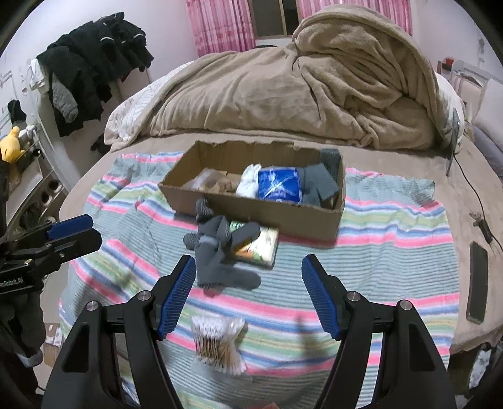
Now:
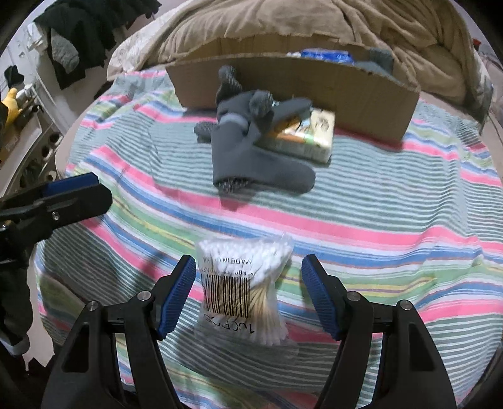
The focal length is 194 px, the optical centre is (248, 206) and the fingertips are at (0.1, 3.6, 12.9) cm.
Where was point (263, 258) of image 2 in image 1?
[227, 328]
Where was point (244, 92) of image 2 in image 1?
[215, 216]
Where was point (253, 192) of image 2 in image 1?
[222, 287]
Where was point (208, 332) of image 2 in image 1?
[199, 368]
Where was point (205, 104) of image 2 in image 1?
[189, 211]
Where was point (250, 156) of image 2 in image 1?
[218, 270]
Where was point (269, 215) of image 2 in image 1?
[233, 301]
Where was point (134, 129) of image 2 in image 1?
[138, 227]
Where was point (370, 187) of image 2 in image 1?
[301, 281]
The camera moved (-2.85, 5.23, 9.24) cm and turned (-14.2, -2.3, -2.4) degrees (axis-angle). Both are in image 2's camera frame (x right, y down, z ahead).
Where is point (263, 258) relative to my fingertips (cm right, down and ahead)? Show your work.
Match in image 1: (227, 328)
Lens distortion: too large to triangulate
Depth ≈ 11.2 cm
Right of the camera = (x - centre x) * depth / focal length = (263 - 248) * 11.2 / 194 = 0.9 cm
Down from the camera = (y - centre y) * depth / focal length = (258 - 206) * 11.2 / 194 = 3.0 cm
Offset = (right, down, depth) - fingertips = (0.9, 3.0, 11.2) - (0.1, 3.6, 12.9) = (0.8, -0.6, -1.7) cm
Between the fingers? yes
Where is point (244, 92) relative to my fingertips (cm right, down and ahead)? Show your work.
Match in image 1: (215, 216)
Lens distortion: too large to triangulate
Depth ≈ 16.1 cm
Right of the camera ≈ -0.4 cm
Down from the camera ≈ -10.8 cm
Offset = (right, down, depth) - fingertips = (-0.4, -10.8, 16.1) - (0.1, 3.6, 12.9) = (-0.5, -14.4, 3.2) cm
Between the fingers? no
